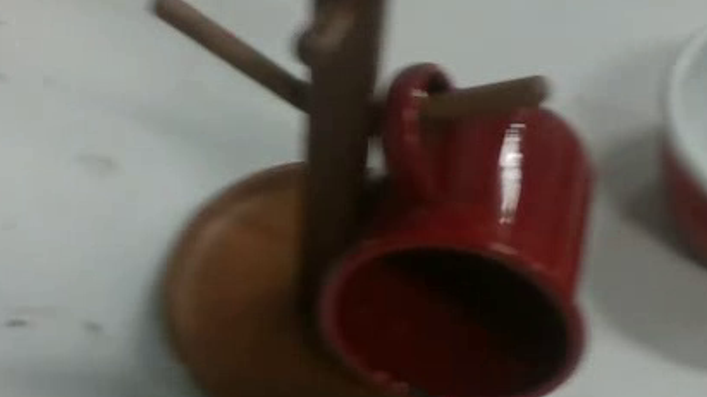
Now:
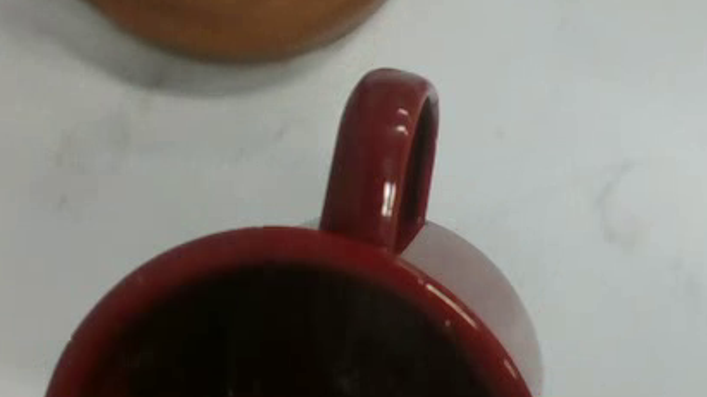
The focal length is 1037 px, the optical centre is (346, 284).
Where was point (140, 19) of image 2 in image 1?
out of view
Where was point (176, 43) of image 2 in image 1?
out of view
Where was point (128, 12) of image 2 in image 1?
out of view
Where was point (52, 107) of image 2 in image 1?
out of view
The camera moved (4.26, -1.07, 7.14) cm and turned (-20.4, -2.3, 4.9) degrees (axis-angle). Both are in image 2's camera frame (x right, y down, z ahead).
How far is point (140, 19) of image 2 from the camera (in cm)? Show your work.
Same point in image 1: out of view, so can't triangulate
Depth by eye ≈ 37.4 cm
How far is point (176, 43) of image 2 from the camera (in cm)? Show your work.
Same point in image 1: out of view, so can't triangulate
Depth by eye ≈ 37.4 cm
